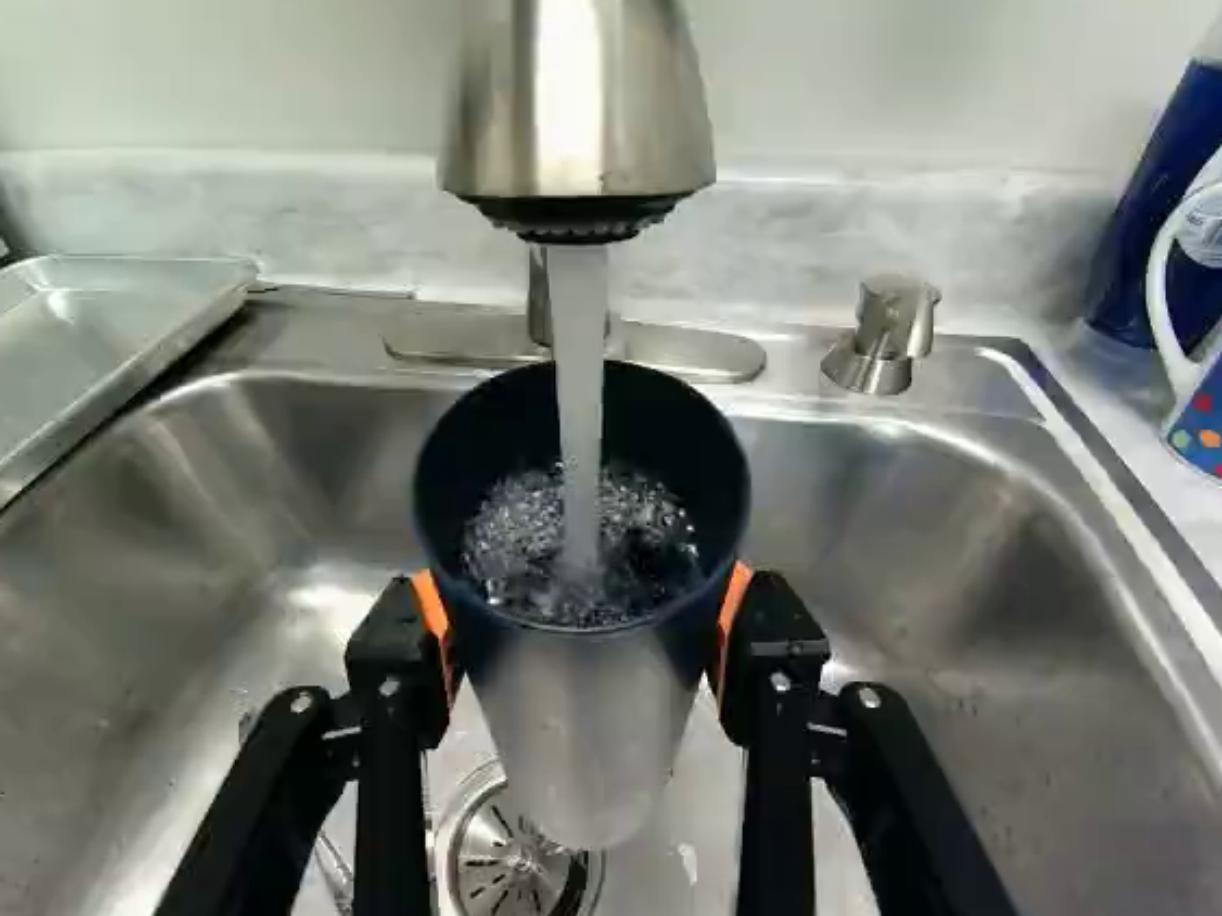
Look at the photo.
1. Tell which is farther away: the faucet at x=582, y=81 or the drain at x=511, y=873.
the drain
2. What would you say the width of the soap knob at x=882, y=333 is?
1.8 inches
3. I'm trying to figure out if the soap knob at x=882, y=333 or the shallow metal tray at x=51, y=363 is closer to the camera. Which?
the soap knob
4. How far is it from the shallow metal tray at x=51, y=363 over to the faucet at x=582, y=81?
18.3 inches
